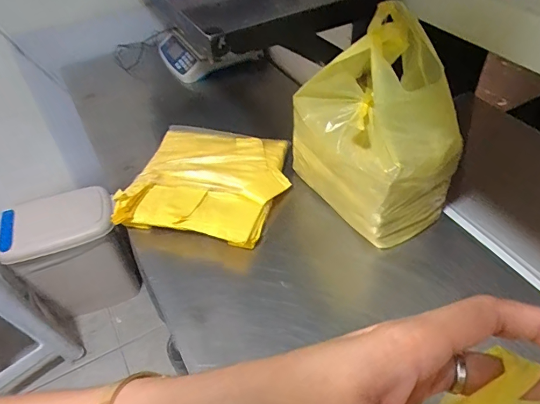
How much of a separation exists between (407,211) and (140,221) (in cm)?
42.2

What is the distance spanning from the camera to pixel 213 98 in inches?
45.03

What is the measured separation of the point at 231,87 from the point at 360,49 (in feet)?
2.225

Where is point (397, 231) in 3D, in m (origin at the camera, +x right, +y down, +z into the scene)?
(0.196, 0.045, 0.634)

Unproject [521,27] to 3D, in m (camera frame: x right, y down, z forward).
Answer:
(0.329, -0.229, 0.539)

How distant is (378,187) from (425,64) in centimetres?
16.3

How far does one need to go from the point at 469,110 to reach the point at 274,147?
17.75 inches

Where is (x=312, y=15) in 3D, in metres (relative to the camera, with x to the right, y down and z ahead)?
(0.062, -0.274, 0.605)

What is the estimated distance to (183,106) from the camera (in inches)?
45.32

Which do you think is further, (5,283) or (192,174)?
(5,283)

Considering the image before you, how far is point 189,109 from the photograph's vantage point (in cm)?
116.5

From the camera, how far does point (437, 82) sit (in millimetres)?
505

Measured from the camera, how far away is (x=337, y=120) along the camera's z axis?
59.5 cm

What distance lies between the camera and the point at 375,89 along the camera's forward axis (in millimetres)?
513

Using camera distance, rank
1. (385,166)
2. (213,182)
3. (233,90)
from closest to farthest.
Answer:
1. (385,166)
2. (213,182)
3. (233,90)

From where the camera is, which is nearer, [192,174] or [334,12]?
[334,12]

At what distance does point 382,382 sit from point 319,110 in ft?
1.690

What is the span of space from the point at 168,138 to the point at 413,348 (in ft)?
2.420

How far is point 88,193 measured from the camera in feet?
4.511

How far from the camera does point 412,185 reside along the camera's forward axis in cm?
55.7

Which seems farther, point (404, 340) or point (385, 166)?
point (385, 166)

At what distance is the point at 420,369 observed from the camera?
0.146m

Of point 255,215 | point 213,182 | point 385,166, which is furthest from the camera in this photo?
point 213,182
